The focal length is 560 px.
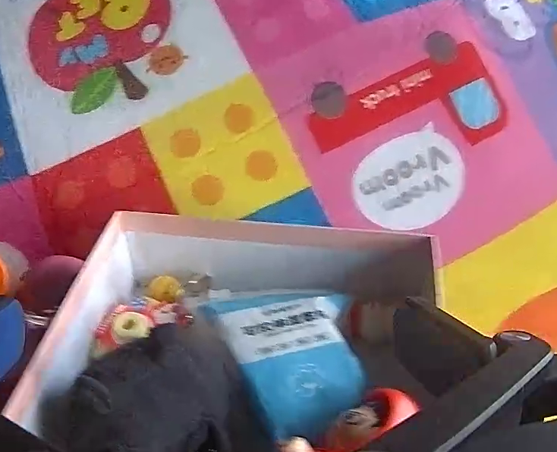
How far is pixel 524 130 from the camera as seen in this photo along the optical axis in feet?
1.425

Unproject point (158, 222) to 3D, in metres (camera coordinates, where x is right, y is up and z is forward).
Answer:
(-0.074, 0.002, 0.347)

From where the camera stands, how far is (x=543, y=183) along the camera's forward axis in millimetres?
426

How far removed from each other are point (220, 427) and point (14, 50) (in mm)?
375

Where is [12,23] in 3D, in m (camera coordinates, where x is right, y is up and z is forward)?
(-0.242, 0.183, 0.453)

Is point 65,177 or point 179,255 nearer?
point 179,255

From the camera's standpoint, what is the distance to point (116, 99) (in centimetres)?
43.2

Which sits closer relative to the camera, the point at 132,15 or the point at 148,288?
the point at 148,288

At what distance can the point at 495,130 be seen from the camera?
43.3cm

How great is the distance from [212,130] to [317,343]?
0.203 meters

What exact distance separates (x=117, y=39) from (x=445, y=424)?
0.446m

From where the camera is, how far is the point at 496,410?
0.075m

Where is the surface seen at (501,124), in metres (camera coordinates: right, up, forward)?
(0.184, 0.078, 0.434)

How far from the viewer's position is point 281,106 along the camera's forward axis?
1.408 feet

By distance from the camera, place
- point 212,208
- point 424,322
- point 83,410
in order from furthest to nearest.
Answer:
point 212,208, point 83,410, point 424,322

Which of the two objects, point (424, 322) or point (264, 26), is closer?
point (424, 322)

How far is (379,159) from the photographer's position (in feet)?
1.399

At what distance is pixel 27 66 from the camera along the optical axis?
44.1cm

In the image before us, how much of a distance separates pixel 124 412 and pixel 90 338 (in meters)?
0.091

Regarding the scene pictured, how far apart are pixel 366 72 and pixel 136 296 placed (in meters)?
0.243

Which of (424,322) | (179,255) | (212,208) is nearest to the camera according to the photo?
(424,322)

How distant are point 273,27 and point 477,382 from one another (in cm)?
40.8

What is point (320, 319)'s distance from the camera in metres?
0.307
